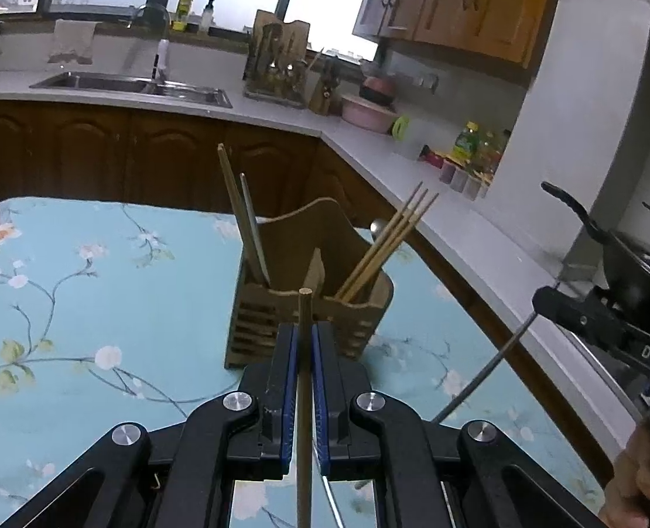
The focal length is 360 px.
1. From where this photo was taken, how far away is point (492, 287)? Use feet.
2.0 ft or so.
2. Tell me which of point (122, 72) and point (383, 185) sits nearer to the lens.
Point (383, 185), it seems.
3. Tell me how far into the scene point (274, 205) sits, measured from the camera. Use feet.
It's roughly 4.7 ft from the lens.
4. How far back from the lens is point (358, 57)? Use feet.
Close to 6.0 ft.
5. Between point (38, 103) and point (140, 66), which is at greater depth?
point (140, 66)
